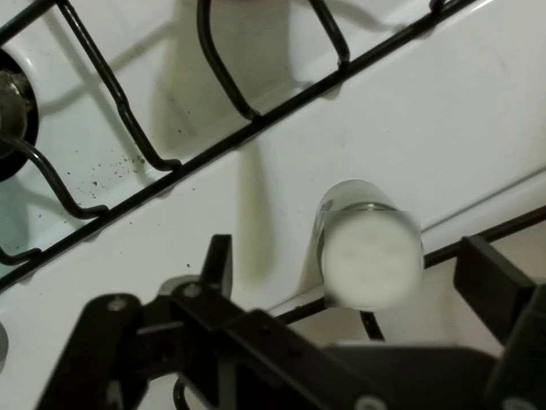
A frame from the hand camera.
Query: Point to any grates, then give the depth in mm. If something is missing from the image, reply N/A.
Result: (289, 105), 239 millimeters
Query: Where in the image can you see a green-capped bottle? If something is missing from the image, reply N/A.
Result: N/A
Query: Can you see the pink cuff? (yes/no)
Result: no
